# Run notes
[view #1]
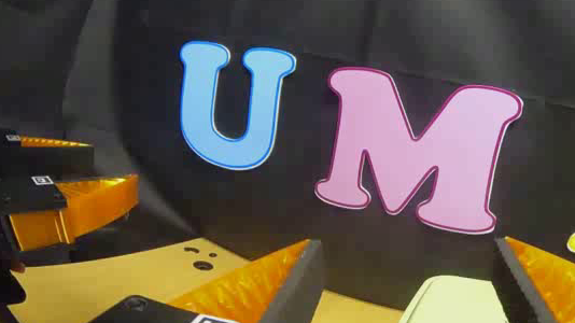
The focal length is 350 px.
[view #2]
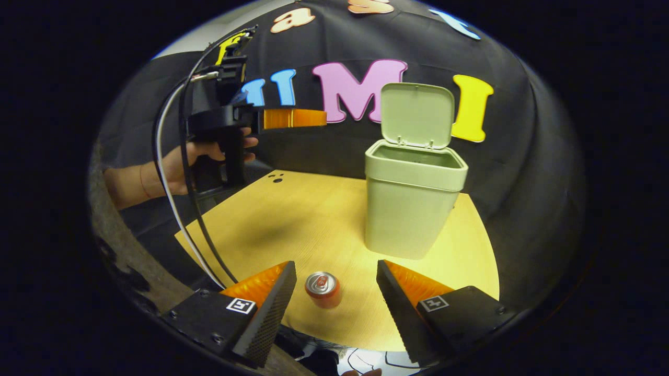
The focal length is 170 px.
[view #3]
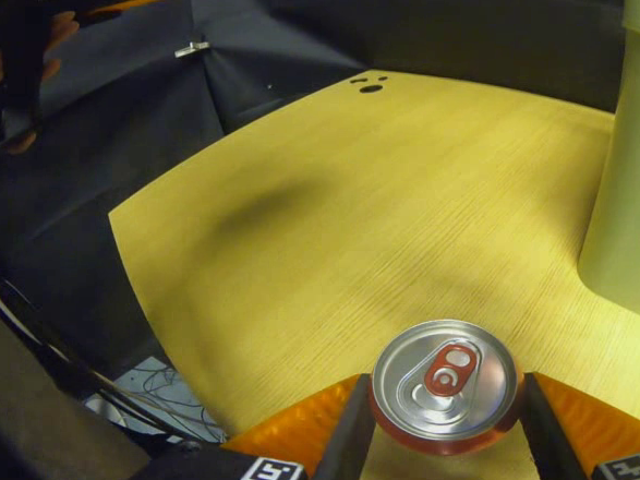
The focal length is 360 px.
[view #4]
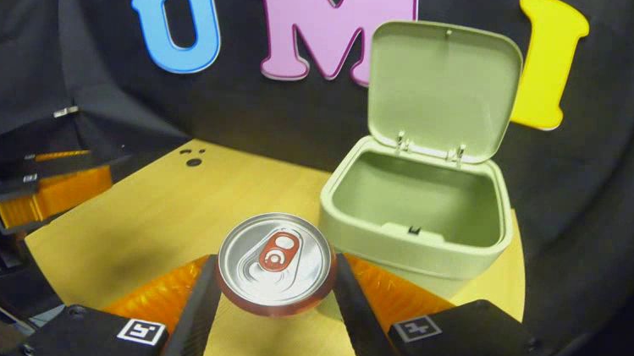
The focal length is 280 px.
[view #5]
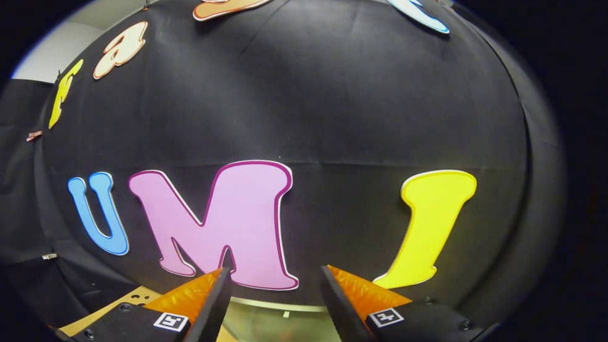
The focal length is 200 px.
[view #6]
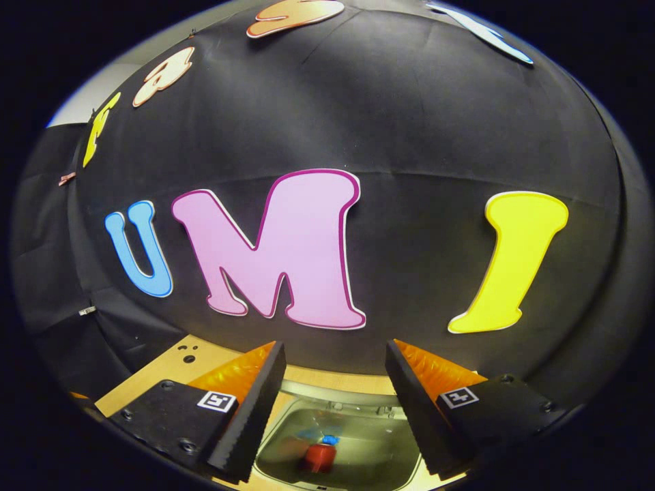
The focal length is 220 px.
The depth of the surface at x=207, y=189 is 0.278m.
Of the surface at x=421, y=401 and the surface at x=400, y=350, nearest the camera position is the surface at x=421, y=401.
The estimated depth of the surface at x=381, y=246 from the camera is 0.260m.
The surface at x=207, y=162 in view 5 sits 0.258m from the camera.
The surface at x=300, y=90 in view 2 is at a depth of 0.211m.
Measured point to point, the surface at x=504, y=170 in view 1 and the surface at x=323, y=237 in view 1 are 0.152m apart.
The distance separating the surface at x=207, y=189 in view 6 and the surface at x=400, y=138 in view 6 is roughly 0.270m.
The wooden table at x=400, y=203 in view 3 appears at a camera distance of 0.299m.
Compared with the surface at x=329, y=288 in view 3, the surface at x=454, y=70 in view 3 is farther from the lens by 0.237m.
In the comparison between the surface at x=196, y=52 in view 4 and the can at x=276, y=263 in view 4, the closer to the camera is the can at x=276, y=263 in view 4.
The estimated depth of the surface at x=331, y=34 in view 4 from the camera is 0.385m.
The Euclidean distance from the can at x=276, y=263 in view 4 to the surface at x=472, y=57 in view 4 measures 0.268m.
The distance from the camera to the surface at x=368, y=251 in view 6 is 0.266m.
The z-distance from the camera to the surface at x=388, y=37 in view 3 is 0.526m.
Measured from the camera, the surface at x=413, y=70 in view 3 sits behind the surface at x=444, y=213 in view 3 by 0.277m.
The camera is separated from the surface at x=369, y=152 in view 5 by 0.249m.
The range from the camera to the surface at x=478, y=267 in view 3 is 0.225m.
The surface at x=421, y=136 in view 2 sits 0.139m from the camera.
